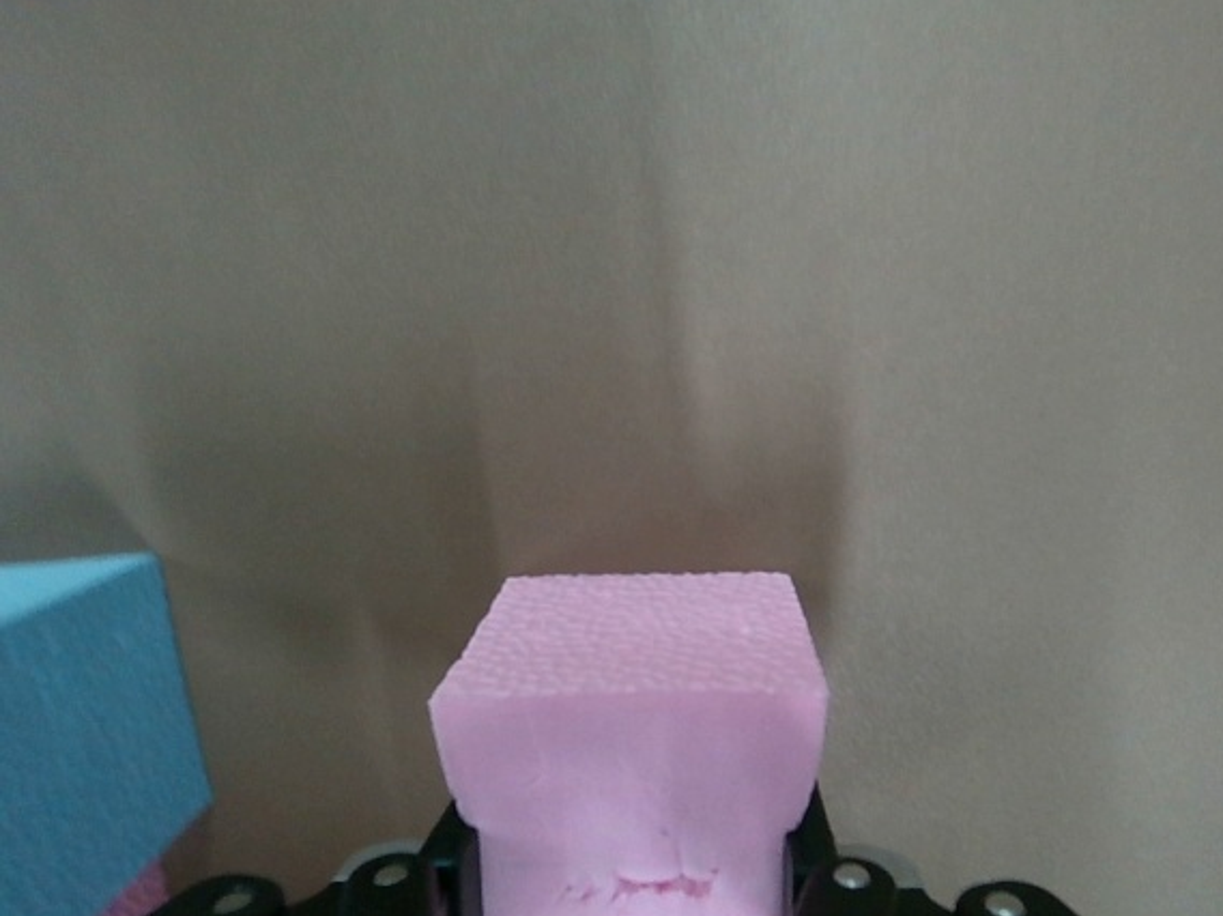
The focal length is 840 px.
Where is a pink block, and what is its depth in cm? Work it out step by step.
Position in the image: (632, 723)
Edges: (456, 799), (807, 799)
Size in the image = 807 − 456 = 351 px
True size ≈ 5.2 cm
Distance = focal length × true size / size in the image = 840 × 5.2 / 351 = 12.4 cm
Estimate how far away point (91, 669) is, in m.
0.154
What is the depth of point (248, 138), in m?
0.157
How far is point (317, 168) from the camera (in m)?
0.159
